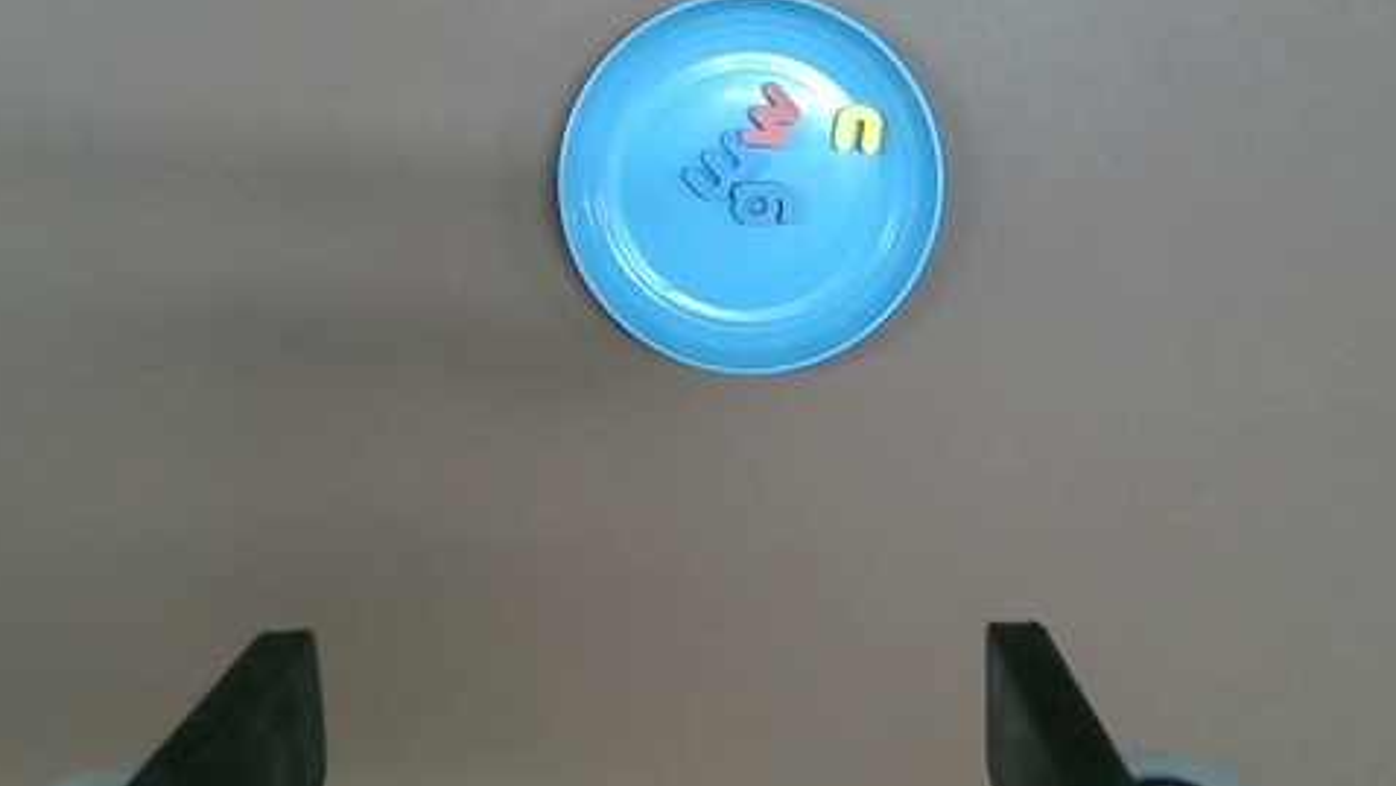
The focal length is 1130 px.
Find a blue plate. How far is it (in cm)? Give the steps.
Pixel: (754, 168)
Endpoints: (559, 182), (941, 182)
Span in the image = 941 - 559 = 382 px
Real span ≈ 19.7 cm
Distance from the camera = focal length · real span / span in the image = 1130 · 19.7 / 382 = 58.3 cm
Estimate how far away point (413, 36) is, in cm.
59.1
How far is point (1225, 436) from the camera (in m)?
0.626
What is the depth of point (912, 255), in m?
0.590
